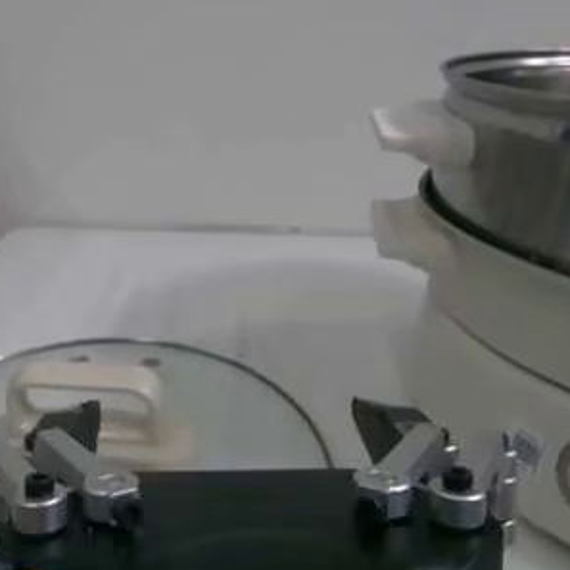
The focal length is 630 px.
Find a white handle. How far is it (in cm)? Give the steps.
Position in the image: (417, 131)
Endpoints: (377, 134), (473, 134)
Apparent size = 473 - 377 = 96 px
Real size ~ 4.6 cm
Depth = focal length * real size / apparent size = 630 * 4.6 / 96 = 30.2 cm
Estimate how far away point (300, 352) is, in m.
0.494
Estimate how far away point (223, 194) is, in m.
0.716
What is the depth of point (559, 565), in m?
0.308
